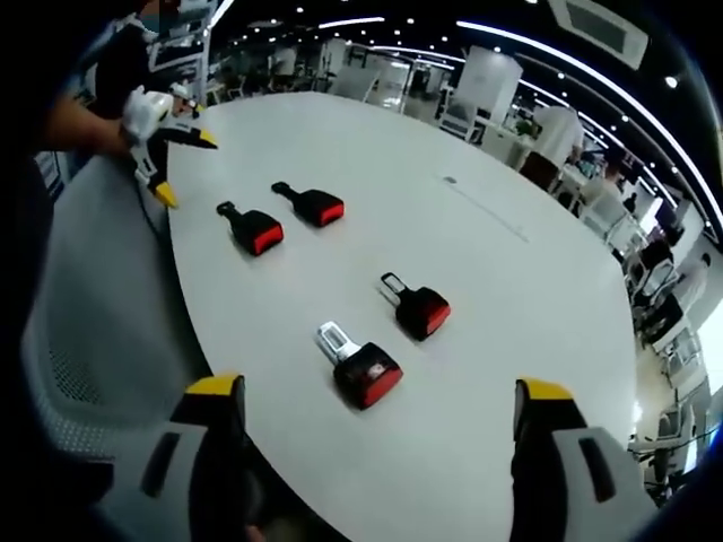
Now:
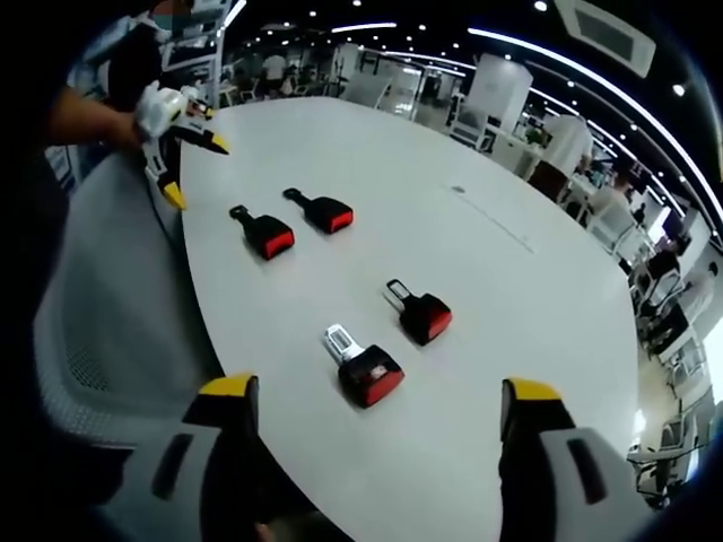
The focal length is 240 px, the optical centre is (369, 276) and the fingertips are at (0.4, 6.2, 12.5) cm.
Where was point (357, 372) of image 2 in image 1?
[354, 371]
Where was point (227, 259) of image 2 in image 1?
[215, 256]
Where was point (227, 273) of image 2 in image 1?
[215, 272]
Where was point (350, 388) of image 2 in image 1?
[347, 389]
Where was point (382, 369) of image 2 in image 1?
[380, 368]
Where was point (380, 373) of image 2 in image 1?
[378, 372]
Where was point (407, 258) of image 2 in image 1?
[401, 247]
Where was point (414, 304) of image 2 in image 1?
[410, 298]
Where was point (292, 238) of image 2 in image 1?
[281, 233]
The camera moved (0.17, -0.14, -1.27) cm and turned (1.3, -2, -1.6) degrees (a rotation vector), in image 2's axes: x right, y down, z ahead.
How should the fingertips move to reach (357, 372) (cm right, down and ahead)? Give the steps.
Same point in image 1: (354, 371)
Lens distortion: small
Corrected for the turn = (354, 371) rotated by (-1.3, 2, 1.6) degrees = (360, 377)
Disparity in y = 377 − 372 = 5 px, too small to triangulate
Depth by eye ≈ 19.7 cm
Right of the camera ≈ -1.0 cm
Down from the camera ≈ 8.4 cm
From the fingertips = (right, down, depth) − fingertips = (-1.0, 8.4, 19.7) − (0.4, 6.2, 12.5) = (-1.4, 2.2, 7.2) cm
Would the fingertips close on that exact spot? no
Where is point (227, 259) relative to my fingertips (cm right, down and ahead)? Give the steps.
Same point in image 1: (215, 256)
Lens distortion: too large to triangulate
Depth by eye ≈ 28.7 cm
Right of the camera ≈ -19.4 cm
Down from the camera ≈ -2.4 cm
From the fingertips = (right, down, depth) − fingertips = (-19.4, -2.4, 28.7) − (0.4, 6.2, 12.5) = (-19.8, -8.6, 16.2) cm
Would the fingertips close on that exact spot? no
